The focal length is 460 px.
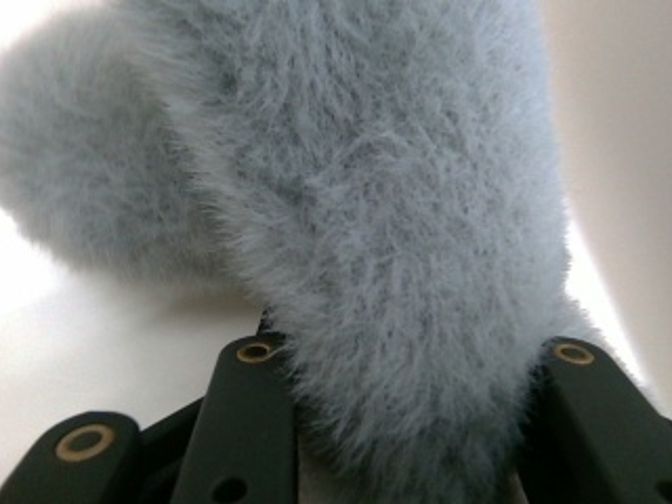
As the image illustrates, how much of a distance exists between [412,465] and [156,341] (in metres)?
0.075

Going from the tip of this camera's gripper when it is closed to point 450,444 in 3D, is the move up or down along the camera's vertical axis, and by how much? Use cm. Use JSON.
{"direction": "down", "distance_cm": 2.0}

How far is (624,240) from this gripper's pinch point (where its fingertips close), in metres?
0.109

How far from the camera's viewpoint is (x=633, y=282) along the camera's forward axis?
16.3 cm

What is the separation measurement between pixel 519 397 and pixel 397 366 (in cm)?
2.1

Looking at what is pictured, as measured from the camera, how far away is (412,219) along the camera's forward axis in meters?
0.062

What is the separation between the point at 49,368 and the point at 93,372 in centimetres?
1.0

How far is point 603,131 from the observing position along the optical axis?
172 millimetres

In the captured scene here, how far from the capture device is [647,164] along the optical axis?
0.175m

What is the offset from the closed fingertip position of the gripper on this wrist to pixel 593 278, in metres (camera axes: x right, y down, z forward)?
(0.079, 0.002, 0.046)

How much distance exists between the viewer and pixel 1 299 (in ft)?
0.376

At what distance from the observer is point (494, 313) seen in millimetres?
65

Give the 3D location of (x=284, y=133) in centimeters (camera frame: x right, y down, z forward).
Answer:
(-0.7, -1.6, 6.1)

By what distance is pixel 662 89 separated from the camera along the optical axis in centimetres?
18.5

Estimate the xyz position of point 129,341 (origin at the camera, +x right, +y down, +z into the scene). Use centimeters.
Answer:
(-5.4, 2.3, 12.1)

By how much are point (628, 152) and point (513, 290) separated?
0.478 ft

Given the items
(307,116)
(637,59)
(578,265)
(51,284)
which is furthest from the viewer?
(637,59)

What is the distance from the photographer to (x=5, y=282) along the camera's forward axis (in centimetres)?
11.5

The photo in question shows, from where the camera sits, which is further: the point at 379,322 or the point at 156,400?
the point at 156,400

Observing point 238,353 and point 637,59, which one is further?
point 637,59

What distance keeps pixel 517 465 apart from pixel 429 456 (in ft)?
0.056

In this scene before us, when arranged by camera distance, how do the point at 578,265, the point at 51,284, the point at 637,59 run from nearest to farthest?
the point at 51,284 → the point at 578,265 → the point at 637,59

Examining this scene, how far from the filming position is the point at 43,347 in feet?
0.379

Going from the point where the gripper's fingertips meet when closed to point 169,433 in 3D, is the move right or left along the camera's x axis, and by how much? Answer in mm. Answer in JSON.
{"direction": "left", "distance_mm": 37}

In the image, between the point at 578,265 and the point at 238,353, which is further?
the point at 578,265

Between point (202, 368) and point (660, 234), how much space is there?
170 mm

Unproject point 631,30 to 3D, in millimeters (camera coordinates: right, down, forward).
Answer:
(123, -93, 186)
